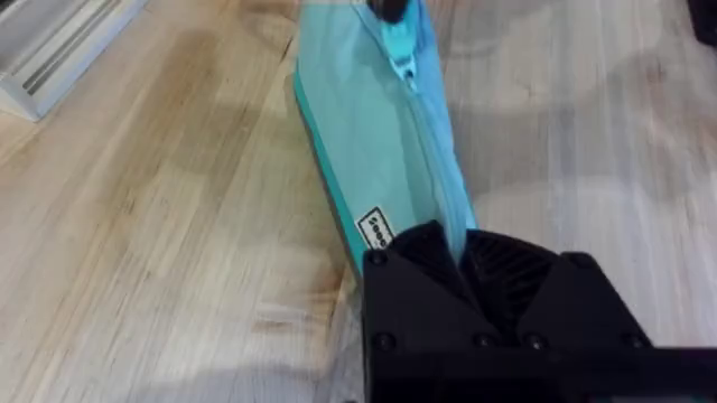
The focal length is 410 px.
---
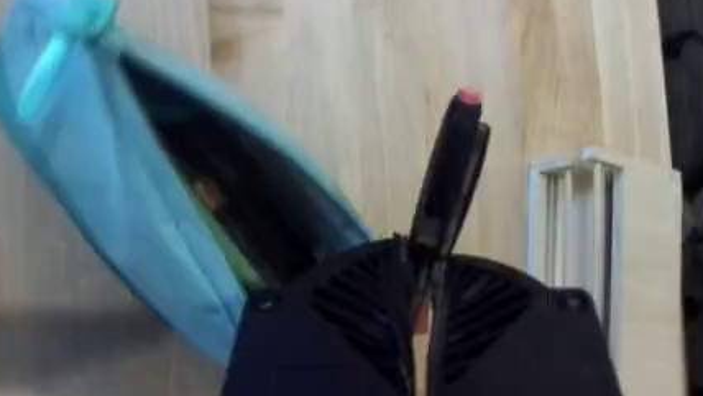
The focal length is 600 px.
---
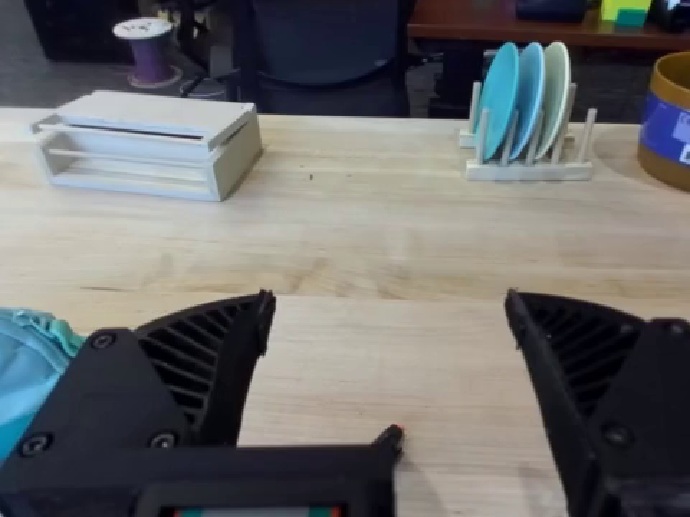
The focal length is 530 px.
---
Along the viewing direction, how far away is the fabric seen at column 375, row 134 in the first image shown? Its depth is about 9.0 in.
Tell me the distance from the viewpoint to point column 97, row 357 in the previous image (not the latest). Looks like 12.5 in.
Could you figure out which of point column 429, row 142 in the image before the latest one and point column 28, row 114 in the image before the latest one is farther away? Point column 429, row 142 in the image before the latest one, by depth.
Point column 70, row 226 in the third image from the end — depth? Estimated at 10.5 in.
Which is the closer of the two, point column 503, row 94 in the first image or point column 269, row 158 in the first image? Pretty sure it's point column 269, row 158 in the first image.
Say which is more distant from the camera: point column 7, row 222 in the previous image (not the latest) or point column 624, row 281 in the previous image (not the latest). My answer is point column 624, row 281 in the previous image (not the latest).
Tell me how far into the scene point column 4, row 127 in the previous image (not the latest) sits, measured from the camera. Looks like 12.3 in.
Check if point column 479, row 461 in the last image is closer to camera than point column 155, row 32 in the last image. yes
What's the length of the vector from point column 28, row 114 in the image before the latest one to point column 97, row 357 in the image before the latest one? About 5.0 in, straight-line.
